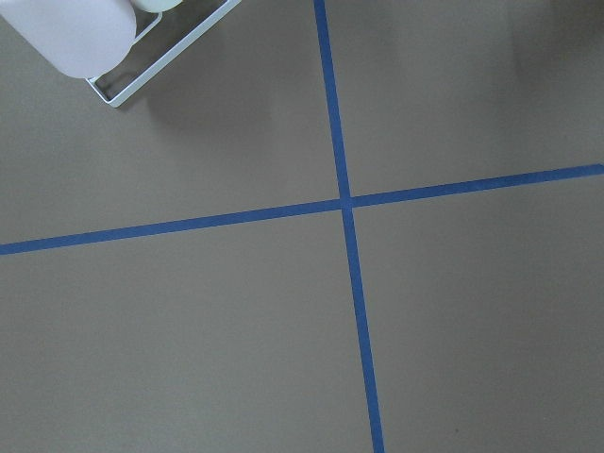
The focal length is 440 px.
camera-to-spot at 427,320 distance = 15.8 in
depth of the spot at 381,119 = 15.9 in
depth reading for the spot at 332,192 = 16.0 in
the spot at 341,97 camera distance = 16.0 in
